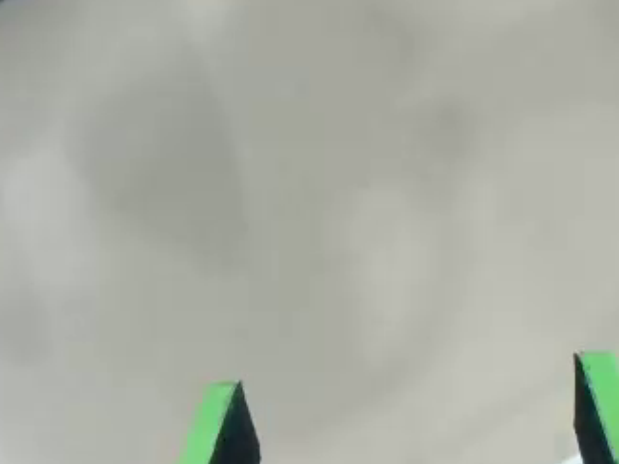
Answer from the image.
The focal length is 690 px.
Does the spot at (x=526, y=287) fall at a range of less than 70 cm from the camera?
Yes.
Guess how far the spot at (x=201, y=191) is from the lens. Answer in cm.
33.2 cm.
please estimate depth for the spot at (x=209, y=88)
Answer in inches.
12.4 in.
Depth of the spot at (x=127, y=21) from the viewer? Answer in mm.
302 mm.
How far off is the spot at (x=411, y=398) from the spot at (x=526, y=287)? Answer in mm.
90 mm.
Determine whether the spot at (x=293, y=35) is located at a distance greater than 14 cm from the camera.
Yes.
